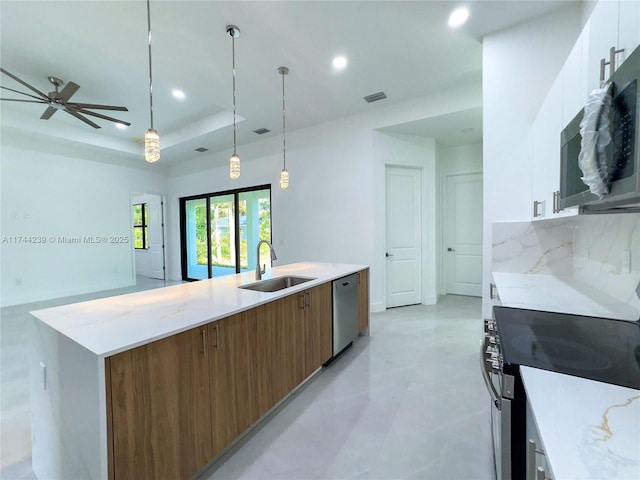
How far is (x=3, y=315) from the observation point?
4371mm

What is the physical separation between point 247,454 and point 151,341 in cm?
100

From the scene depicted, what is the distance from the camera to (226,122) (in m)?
4.71

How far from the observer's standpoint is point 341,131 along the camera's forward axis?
14.7 ft

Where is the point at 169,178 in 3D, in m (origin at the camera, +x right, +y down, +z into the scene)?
(-3.96, -1.62, 7.34)

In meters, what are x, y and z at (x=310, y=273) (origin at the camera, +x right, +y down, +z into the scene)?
(-0.10, 0.34, 2.87)

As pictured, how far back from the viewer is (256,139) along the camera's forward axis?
5.45 m

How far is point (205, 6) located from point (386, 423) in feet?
11.1

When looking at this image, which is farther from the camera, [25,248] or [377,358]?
[25,248]

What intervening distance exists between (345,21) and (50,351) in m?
3.03

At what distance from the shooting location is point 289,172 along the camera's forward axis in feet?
16.6

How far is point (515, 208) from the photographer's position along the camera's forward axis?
8.29 feet

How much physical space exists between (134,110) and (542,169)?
541 centimetres

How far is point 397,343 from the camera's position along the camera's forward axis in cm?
316

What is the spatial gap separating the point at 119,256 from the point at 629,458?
25.9 ft

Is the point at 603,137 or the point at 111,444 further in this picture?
the point at 111,444

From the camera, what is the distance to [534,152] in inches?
85.6

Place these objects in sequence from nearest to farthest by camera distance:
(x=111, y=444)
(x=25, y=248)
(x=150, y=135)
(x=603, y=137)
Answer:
1. (x=603, y=137)
2. (x=111, y=444)
3. (x=150, y=135)
4. (x=25, y=248)

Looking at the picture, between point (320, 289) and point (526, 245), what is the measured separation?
182 cm

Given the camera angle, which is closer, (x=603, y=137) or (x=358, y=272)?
(x=603, y=137)

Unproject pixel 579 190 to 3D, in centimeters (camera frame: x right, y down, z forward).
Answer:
(108, -21, 116)

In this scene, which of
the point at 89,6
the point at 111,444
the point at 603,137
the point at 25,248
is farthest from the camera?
the point at 25,248

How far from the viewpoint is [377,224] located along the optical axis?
427 centimetres
